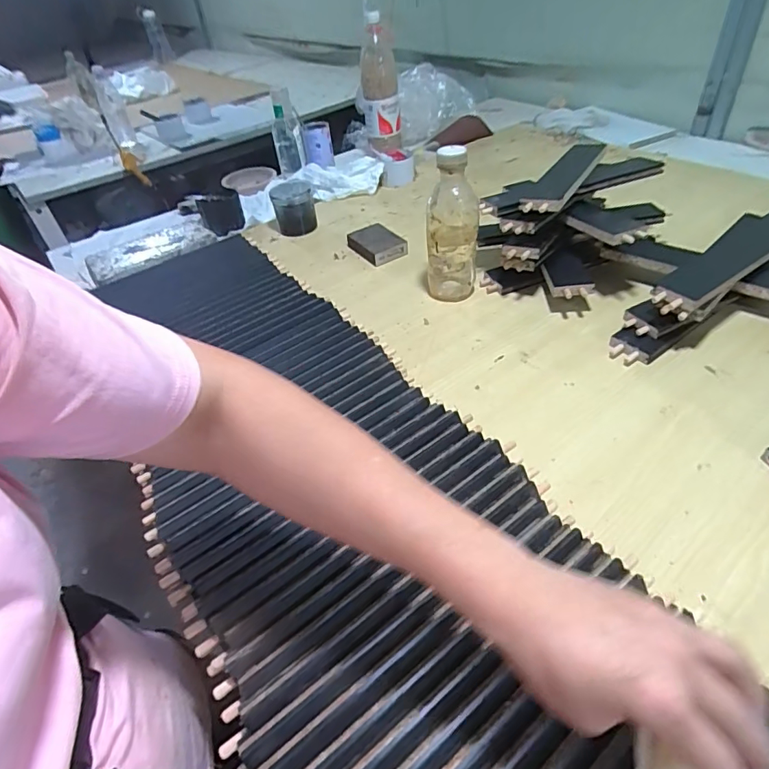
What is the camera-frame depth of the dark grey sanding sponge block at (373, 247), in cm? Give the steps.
Opposite edges: (346, 235), (407, 253)
Actual span across the line of sight ≈ 11.4 cm
Apparent span = √((407 − 346)² + (253 − 235)²) = 64 px
Focal length ≈ 490 px
Depth = focal length × actual span ÷ apparent span = 490 × 11.4 ÷ 64 = 87.3 cm
